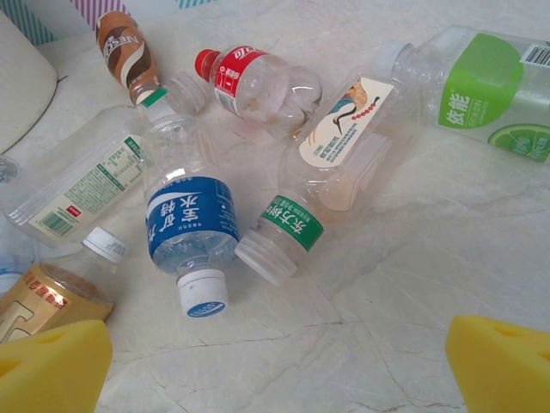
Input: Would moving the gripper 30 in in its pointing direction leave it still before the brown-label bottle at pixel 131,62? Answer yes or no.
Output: no
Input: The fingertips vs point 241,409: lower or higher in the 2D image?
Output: higher
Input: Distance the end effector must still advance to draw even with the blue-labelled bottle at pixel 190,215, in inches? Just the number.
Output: 5.0
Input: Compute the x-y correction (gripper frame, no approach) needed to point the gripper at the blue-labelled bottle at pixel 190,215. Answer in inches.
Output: left: 2.2; down: 1.2
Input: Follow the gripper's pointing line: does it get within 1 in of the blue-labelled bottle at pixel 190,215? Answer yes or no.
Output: no
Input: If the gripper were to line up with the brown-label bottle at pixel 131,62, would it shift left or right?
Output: left
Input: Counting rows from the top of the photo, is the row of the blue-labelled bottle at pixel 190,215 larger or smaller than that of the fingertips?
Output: smaller
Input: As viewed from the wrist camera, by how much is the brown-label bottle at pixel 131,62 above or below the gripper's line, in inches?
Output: up: 2.1
